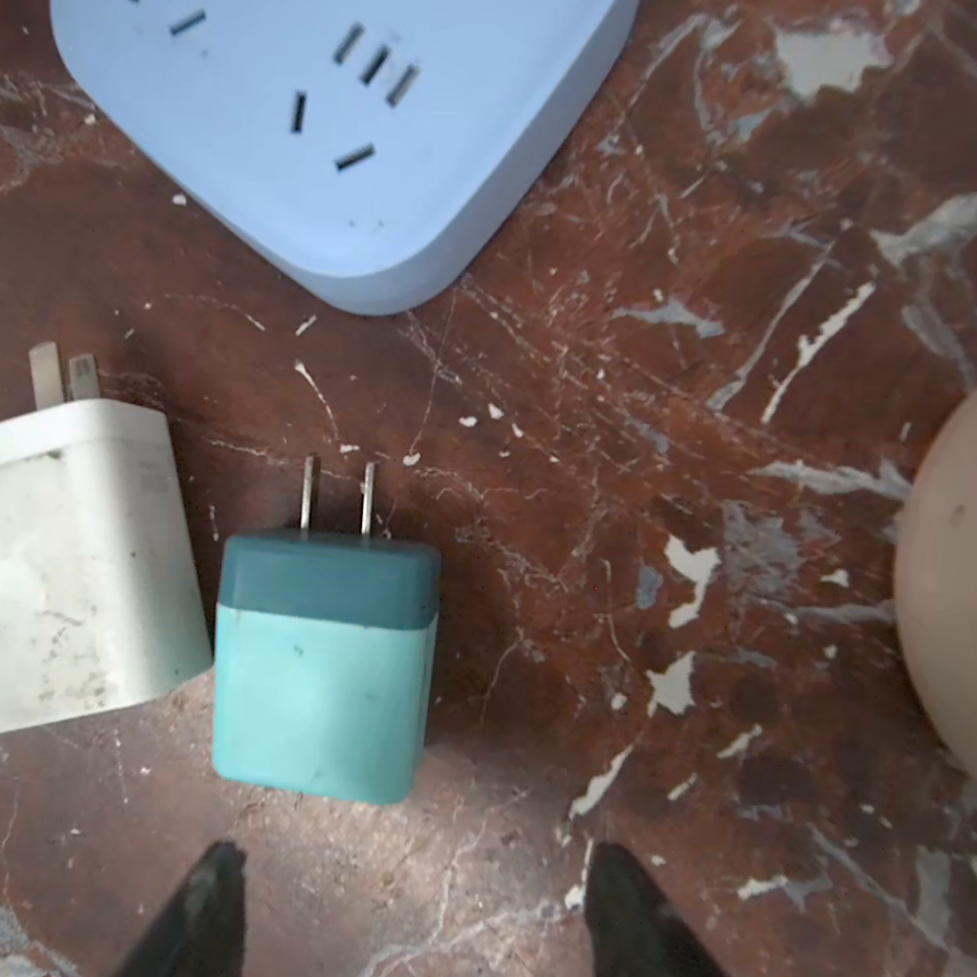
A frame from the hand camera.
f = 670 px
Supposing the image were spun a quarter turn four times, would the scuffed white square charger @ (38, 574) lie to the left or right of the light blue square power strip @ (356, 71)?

left

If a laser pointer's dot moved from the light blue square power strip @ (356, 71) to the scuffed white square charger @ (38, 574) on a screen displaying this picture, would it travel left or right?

left

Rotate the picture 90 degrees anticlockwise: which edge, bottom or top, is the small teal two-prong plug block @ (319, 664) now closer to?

bottom

